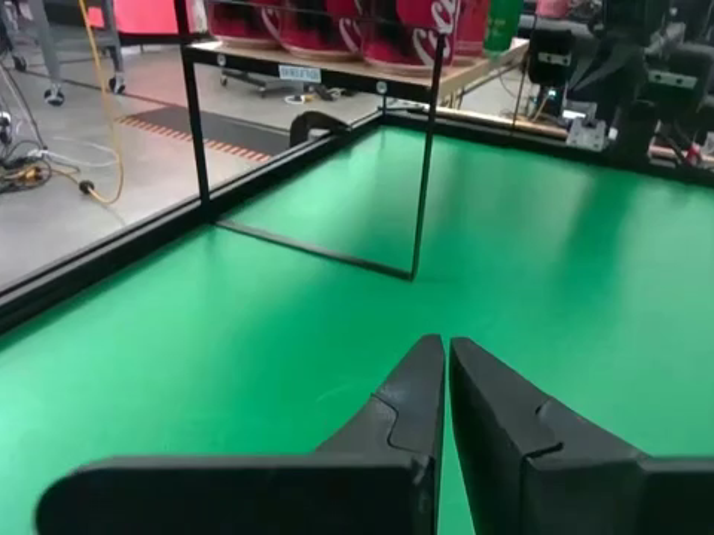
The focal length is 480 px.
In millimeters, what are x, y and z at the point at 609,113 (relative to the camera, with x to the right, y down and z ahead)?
(368, -225, 669)

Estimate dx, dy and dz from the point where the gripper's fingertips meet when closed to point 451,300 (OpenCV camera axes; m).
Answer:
(0.053, 0.006, 0.258)

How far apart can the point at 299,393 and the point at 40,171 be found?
2.862 metres

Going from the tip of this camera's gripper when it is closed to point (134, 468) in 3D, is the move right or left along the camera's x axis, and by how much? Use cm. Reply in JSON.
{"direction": "left", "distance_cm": 3.7}

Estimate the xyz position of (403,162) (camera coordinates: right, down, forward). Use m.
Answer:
(0.061, -0.133, 0.611)

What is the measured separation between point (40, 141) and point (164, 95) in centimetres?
115.0

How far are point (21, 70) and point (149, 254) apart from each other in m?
4.611

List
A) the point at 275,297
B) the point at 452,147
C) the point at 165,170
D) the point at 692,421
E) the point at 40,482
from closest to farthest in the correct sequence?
the point at 40,482 → the point at 692,421 → the point at 275,297 → the point at 452,147 → the point at 165,170

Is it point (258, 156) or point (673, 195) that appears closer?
point (673, 195)

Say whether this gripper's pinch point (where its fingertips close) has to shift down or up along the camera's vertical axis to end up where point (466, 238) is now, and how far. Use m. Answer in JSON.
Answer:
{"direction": "up", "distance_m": 0.048}

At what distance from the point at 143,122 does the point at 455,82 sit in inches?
135.93

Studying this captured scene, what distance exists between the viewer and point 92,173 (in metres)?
2.634

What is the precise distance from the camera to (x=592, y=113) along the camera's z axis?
0.697 meters

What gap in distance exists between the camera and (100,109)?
3.547 metres

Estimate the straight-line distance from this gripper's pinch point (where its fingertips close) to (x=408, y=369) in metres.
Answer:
0.025

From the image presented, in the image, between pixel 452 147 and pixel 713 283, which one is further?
pixel 452 147

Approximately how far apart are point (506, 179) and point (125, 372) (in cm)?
46.9

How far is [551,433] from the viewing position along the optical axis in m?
0.061

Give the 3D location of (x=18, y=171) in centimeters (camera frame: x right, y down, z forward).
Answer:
(-169.2, -48.2, 257.7)

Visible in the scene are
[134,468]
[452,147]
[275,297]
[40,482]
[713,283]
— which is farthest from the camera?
[452,147]

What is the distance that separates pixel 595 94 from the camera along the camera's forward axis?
0.451 m

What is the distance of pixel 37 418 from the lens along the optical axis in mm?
267

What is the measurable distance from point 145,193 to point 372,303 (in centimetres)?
236.6

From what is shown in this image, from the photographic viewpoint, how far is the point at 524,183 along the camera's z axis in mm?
582

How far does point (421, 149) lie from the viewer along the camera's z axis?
2.141 feet

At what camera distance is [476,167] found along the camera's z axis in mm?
621

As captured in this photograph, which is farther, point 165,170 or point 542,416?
point 165,170
